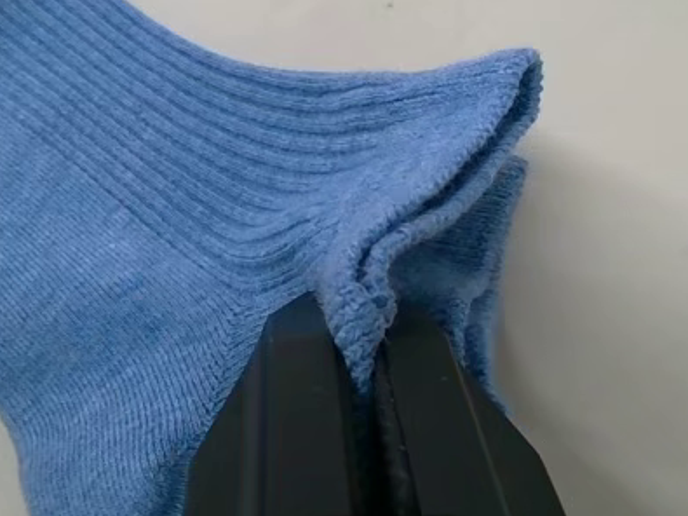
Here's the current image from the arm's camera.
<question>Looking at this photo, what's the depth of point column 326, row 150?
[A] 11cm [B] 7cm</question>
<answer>A</answer>
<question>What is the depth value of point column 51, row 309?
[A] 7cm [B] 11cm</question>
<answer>B</answer>
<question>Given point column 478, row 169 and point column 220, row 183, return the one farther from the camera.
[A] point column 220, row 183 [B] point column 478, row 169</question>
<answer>A</answer>
